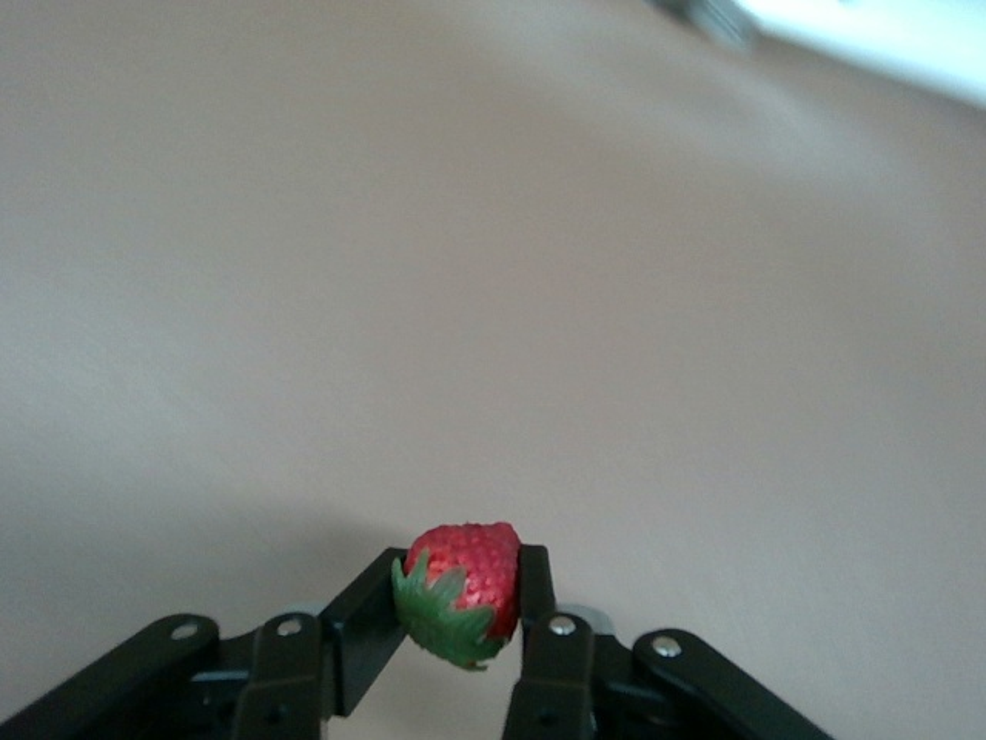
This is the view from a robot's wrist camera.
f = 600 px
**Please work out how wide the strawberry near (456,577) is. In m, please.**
It measures about 0.027 m.

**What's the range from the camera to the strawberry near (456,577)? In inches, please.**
5.1 in from the camera.

